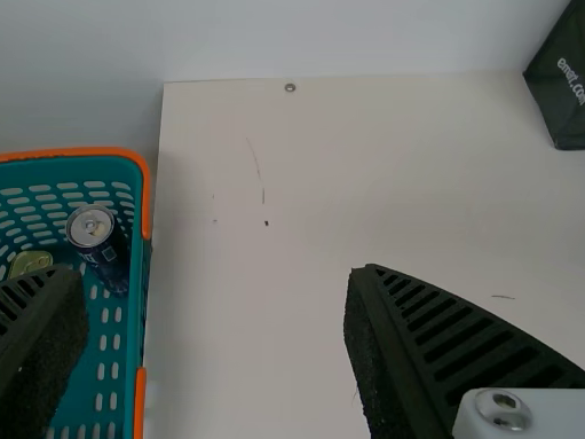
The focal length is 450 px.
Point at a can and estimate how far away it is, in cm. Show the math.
Pixel: (94, 232)
Edges: (86, 262), (124, 234)
Apparent span = sqrt((124 - 86)^2 + (262 - 234)^2) = 47 px
True span: about 5.3 cm
Depth = focal length * true span / apparent span = 450 * 5.3 / 47 = 50.7 cm
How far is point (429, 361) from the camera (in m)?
0.086
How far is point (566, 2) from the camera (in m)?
0.509
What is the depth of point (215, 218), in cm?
51.1
